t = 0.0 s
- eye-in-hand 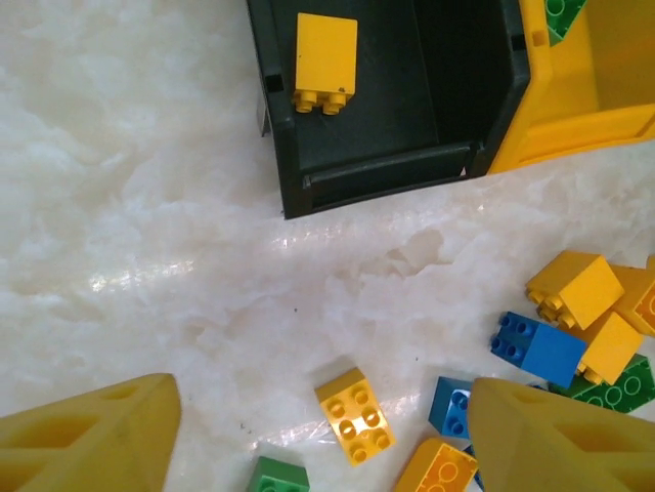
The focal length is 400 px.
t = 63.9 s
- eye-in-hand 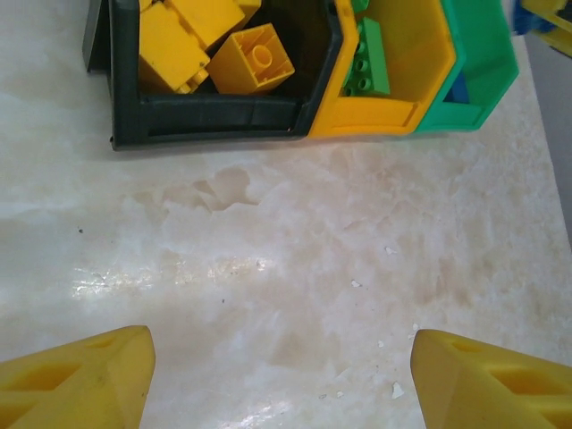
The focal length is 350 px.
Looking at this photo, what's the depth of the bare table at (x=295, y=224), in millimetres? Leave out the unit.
256
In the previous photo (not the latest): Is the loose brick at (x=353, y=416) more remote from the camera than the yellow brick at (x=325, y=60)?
Yes
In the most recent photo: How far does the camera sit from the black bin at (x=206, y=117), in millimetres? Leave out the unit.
186
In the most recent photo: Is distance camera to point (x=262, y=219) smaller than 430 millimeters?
Yes
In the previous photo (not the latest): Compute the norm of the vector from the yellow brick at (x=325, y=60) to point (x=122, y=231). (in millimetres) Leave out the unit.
147
